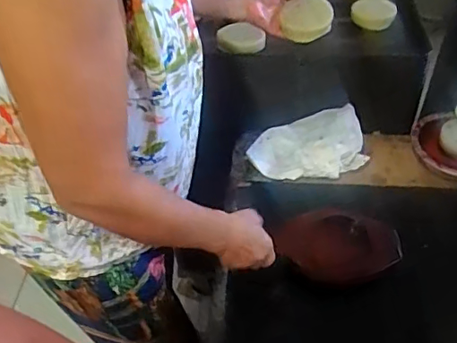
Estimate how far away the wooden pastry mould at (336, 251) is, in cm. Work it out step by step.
Endpoints: (279, 255), (396, 232)
Physical span ≈ 19.8 cm
Span in the image = √((396 - 279)² + (255 - 232)²) = 119 px
Focal length ≈ 510 px
Depth = focal length · physical span / span in the image = 510 · 19.8 / 119 = 84.9 cm
